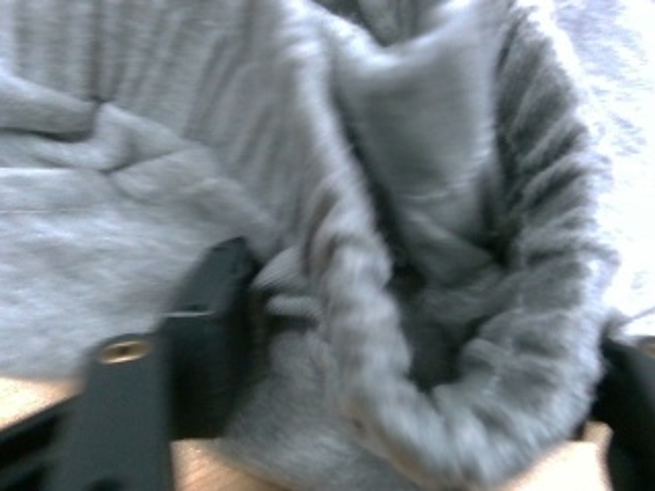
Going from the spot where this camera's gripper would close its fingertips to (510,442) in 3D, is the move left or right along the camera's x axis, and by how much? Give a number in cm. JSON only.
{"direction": "right", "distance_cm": 1.8}

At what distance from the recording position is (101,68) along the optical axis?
4.04 inches

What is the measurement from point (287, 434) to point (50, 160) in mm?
82

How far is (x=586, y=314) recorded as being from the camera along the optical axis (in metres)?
0.07

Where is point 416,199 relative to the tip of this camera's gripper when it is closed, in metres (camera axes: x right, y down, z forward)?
(0.008, -0.016, -0.029)

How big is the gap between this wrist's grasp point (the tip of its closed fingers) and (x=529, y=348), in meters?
0.05

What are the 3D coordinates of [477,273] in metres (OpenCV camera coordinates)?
(0.028, 0.005, 0.084)

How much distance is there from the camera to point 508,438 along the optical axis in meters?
0.06

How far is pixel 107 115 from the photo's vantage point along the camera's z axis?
0.10 m

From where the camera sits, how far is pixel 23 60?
103mm

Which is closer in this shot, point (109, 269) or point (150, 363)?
point (150, 363)

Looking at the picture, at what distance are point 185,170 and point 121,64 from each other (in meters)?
0.03

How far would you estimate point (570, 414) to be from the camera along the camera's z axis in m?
0.06

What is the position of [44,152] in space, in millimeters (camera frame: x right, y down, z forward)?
(-66, -22, 103)

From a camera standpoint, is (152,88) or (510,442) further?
(152,88)

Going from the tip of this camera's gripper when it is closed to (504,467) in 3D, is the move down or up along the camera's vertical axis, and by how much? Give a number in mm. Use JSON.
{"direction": "down", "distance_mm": 24}

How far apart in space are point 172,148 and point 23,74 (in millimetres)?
41

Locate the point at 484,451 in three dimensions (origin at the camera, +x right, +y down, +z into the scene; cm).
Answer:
(2.3, 3.0, 6.4)

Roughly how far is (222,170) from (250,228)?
1.5cm

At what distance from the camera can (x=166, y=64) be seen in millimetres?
100

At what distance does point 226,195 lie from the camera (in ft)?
0.32

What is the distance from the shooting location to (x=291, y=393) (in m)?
0.09

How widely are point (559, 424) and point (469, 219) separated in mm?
37

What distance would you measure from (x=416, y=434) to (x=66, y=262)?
0.260 ft

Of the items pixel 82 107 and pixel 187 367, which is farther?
pixel 82 107
